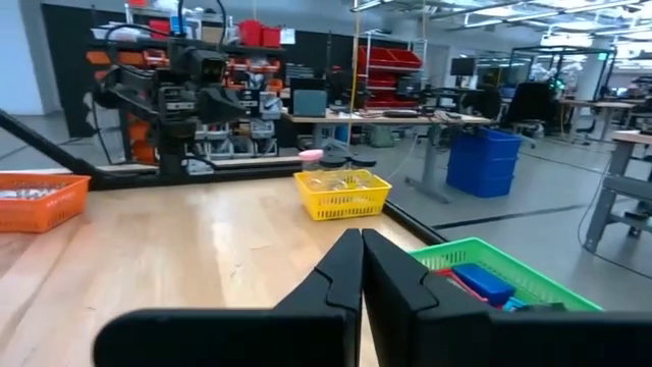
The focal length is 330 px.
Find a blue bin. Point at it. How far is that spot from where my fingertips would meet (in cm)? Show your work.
Where the fingertips would meet: at (360, 240), depth ~ 10.9 cm
Blue bin: at (484, 162), depth ~ 284.2 cm
Forward = object depth - fingertip depth = 284.2 - 10.9 = 273.3 cm
Right of the fingertips ~ 132.9 cm
Down from the fingertips ~ -20.4 cm
Total distance = sqrt(forward**2 + right**2 + down**2) = sqrt(273.3**2 + 132.9**2 + (-20.4)**2) = 304.6 cm
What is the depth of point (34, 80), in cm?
345.5
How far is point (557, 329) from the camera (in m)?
0.035
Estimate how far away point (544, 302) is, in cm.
31.9
